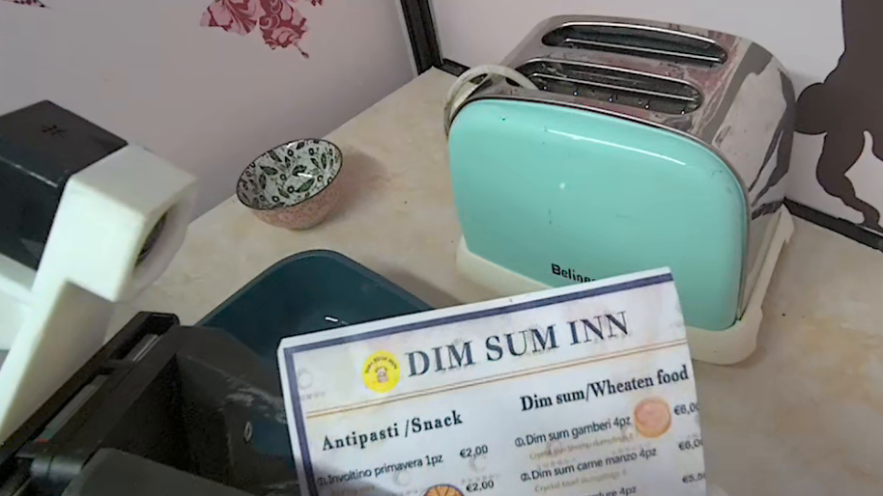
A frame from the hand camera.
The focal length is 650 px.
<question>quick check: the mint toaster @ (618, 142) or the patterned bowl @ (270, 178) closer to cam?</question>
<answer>The mint toaster.</answer>
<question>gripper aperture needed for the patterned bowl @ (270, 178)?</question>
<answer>4.3 in.</answer>
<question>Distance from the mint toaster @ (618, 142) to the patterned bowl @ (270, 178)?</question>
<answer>18.2 in.</answer>
